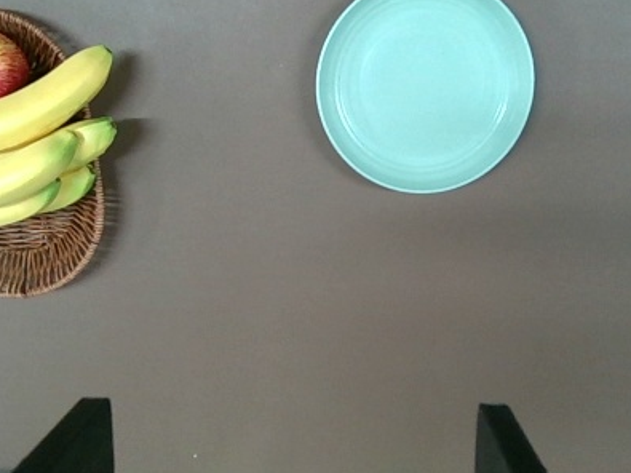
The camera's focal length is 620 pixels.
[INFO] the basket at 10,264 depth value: 63.6 cm
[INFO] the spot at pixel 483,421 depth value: 14.3 cm
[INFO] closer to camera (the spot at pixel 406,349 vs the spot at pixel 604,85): The spot at pixel 604,85
